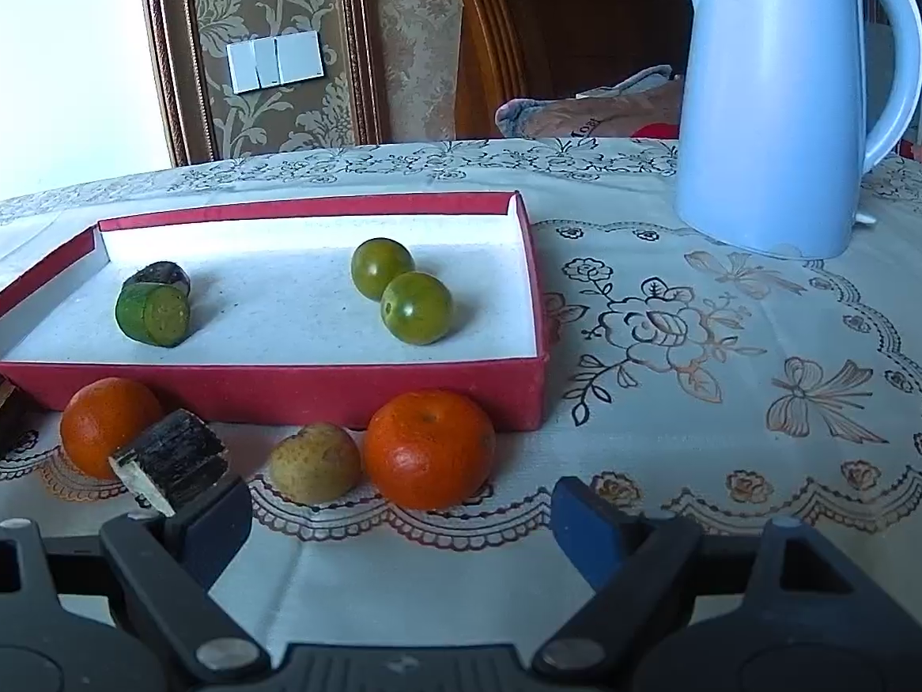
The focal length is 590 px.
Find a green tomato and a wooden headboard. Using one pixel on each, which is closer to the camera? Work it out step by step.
Green tomato: pixel (416, 306), depth ≈ 26.5 cm
Wooden headboard: pixel (557, 20), depth ≈ 119.9 cm
Comparison: 26.5 < 119.9
Closer to the camera: green tomato
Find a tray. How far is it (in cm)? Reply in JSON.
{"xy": [284, 345], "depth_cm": 29.2}
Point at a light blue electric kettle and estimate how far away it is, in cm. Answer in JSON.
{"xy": [776, 149], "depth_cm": 31.8}
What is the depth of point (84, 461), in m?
0.202
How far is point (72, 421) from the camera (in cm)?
20.2
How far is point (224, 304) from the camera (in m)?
0.338
